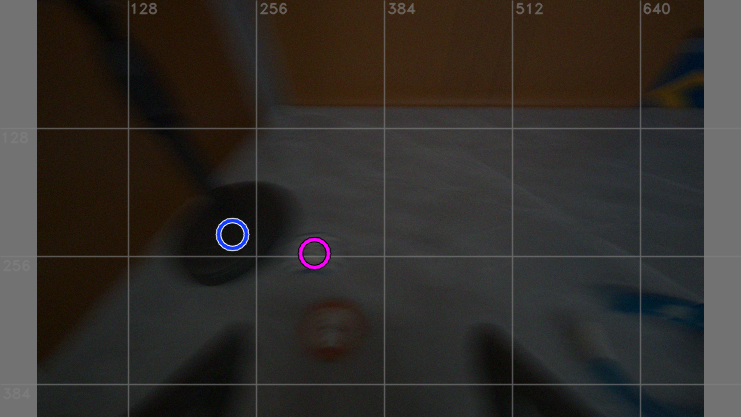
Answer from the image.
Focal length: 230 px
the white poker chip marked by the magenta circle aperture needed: 0.040 m
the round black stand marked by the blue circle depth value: 0.217 m
